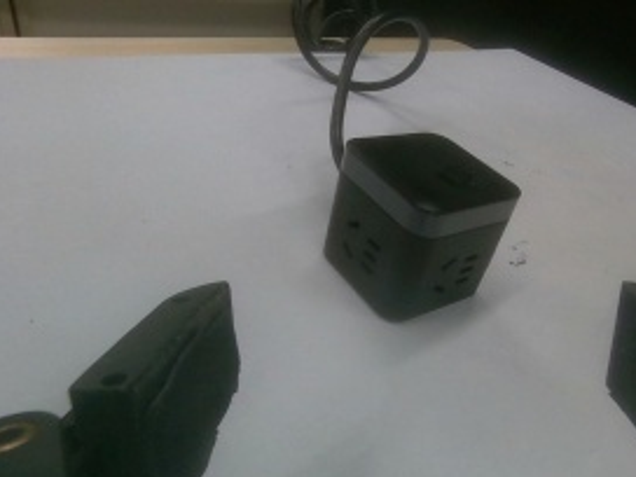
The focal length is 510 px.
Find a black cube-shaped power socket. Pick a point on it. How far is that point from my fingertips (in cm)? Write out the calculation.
Where the fingertips would meet: at (417, 314), depth ~ 11.4 cm
Black cube-shaped power socket: at (424, 204), depth ~ 18.4 cm
Ahead = object depth - fingertip depth = 18.4 - 11.4 = 7.0 cm
Right of the fingertips ~ 0.9 cm
Down from the fingertips ~ -3.5 cm
Distance = sqrt(ahead**2 + right**2 + down**2) = sqrt(7.0**2 + 0.9**2 + (-3.5)**2) = 7.9 cm
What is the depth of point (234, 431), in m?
0.16
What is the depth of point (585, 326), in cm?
24.9
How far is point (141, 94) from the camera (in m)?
0.33
